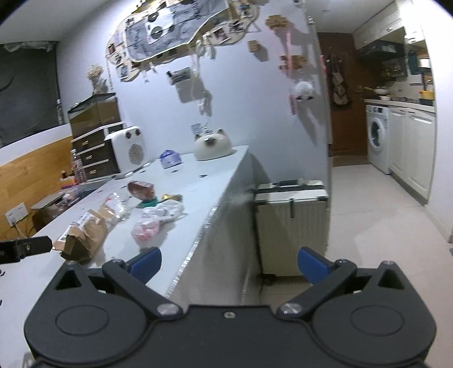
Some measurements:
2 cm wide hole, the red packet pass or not nope
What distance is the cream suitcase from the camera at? 94.9 cm
